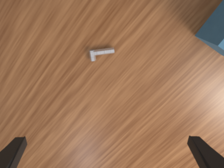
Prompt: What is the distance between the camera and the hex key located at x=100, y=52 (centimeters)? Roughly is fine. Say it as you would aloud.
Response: Twenty-nine centimetres.

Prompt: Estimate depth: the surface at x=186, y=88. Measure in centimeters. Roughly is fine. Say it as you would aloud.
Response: Thirty-three centimetres.

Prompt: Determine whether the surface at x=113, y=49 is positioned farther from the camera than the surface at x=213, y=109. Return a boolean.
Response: False

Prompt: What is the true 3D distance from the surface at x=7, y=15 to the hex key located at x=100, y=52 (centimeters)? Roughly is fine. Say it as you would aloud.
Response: Fourteen centimetres.

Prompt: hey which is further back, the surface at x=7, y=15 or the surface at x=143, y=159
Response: The surface at x=143, y=159.

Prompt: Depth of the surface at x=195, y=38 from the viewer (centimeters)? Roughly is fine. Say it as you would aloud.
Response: Thirty centimetres.

